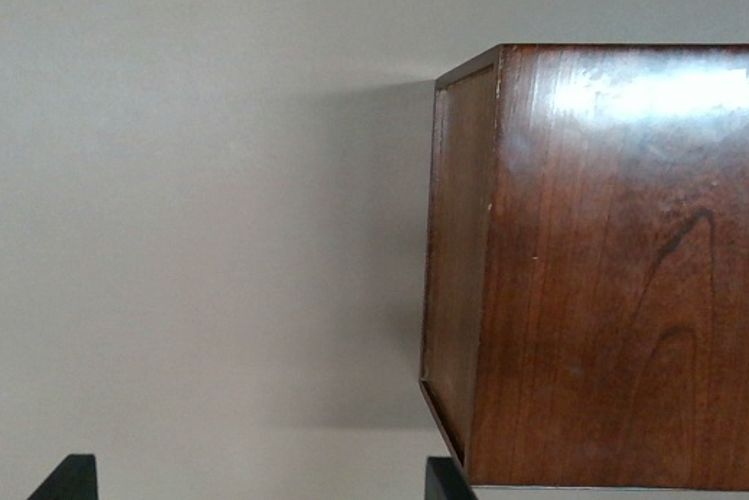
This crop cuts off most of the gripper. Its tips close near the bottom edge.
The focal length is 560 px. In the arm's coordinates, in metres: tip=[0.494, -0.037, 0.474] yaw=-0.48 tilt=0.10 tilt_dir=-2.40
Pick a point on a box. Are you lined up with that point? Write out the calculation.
Box: at (638, 94)
Going straight down, the gripper lands at: (301, 254)
Gap right in the image ≈ 0.245 m
Gap up in the image ≈ 0.141 m
Image right, in the arm's axes = (cos(yaw), sin(yaw)) = (cos(-0.48), sin(-0.48)) = (0.887, -0.462)
Image up, in the arm's axes = (-sin(yaw), cos(yaw)) = (0.462, 0.887)
Move = gap right · image right + gap up · image up = 0.245 · (0.887, -0.462) + 0.141 · (0.462, 0.887) = (0.282, 0.012) m
Goal = tip + move = (0.494, -0.037) + (0.282, 0.012) = (0.776, -0.025) m
Length of the move = √(0.282² + 0.012²) = 0.282 m
Lined up (within 0.02 m)? 0.282 ≥ 0.02, so no
